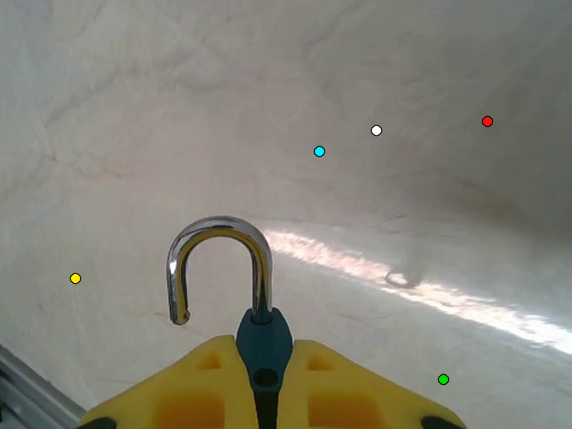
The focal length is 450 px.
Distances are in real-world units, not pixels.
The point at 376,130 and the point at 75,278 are 186 mm apart.
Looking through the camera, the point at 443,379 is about 148 mm away.
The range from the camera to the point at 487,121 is 123 mm.
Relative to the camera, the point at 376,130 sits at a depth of 139 mm.
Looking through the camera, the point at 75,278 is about 241 mm away.
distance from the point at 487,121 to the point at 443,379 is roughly 82 mm
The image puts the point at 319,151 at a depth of 150 mm.
